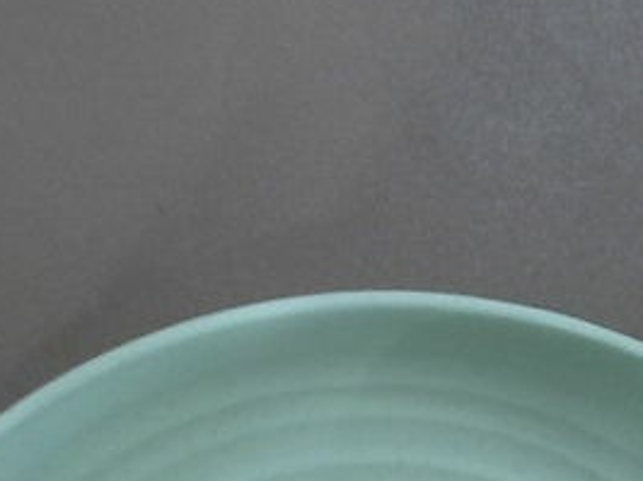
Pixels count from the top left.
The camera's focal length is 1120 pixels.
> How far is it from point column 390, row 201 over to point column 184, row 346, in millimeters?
56 mm
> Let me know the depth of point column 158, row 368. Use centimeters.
19.8 cm
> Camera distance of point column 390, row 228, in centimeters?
22.8 cm
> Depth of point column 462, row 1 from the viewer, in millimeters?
235 mm
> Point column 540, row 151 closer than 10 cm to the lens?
No
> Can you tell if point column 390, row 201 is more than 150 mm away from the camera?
Yes
